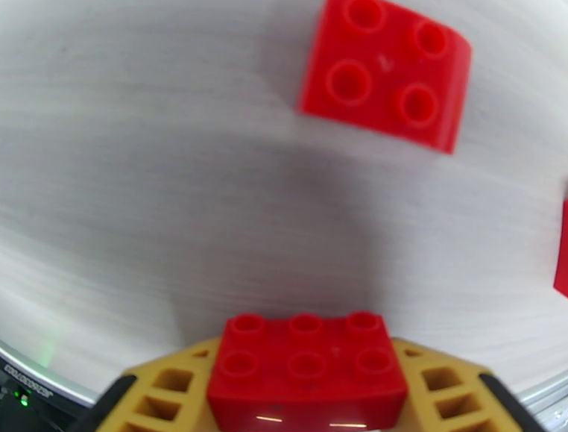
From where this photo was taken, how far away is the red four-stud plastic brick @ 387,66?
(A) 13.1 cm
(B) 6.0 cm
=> B
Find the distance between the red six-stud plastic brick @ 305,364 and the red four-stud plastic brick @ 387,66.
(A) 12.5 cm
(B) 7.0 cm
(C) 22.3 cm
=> B
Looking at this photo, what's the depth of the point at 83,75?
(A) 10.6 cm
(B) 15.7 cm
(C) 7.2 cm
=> C
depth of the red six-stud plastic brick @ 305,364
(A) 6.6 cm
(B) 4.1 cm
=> A
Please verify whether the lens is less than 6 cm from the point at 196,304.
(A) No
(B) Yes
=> A
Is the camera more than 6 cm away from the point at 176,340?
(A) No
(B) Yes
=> B
